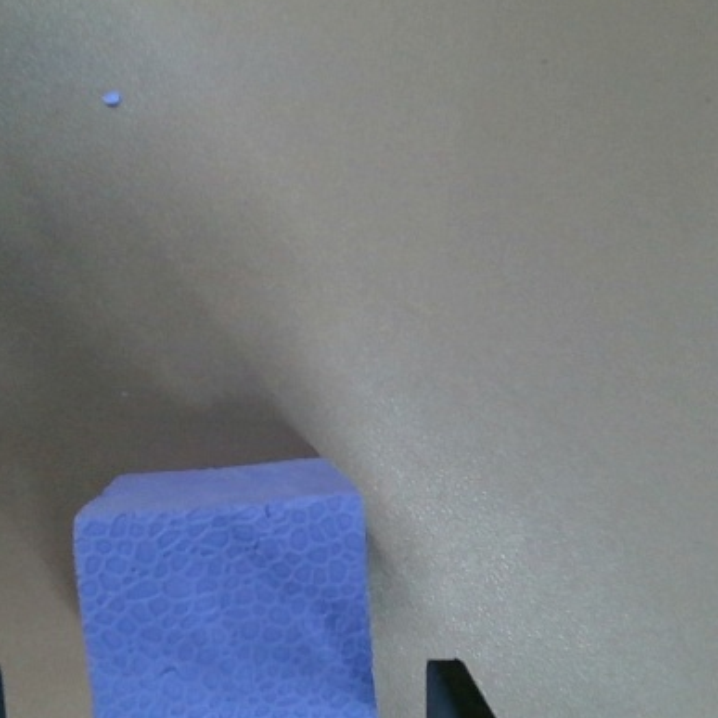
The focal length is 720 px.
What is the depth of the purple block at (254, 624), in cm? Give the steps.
True size: about 5.8 cm
Endpoints: (86, 639), (367, 614)
Apparent size = sqrt((367 - 86)^2 + (639 - 614)^2) = 282 px
Depth = focal length * true size / apparent size = 720 * 5.8 / 282 = 14.8 cm
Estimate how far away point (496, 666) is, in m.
0.210
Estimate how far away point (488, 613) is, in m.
0.209
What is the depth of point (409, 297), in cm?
20.3
